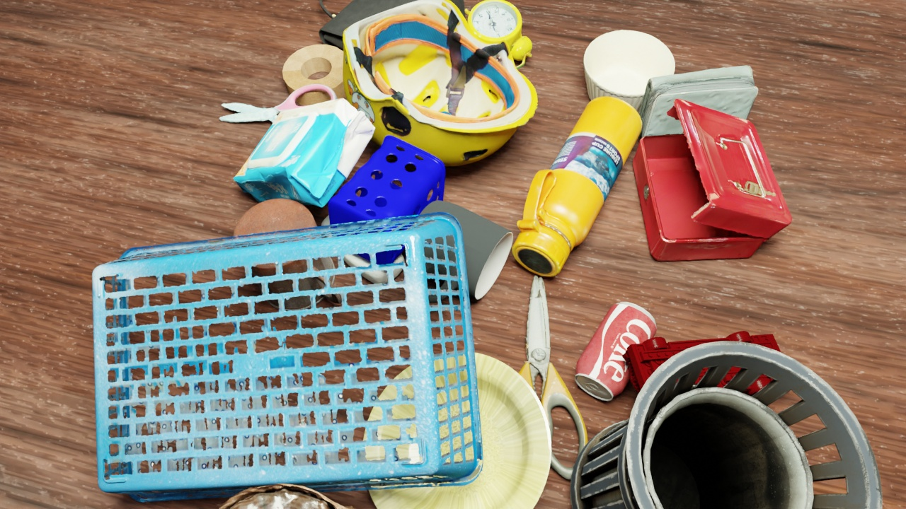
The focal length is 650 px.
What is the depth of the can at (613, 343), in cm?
67.7
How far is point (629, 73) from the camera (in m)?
0.83
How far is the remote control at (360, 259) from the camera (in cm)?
76.8
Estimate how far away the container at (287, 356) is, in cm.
59.7
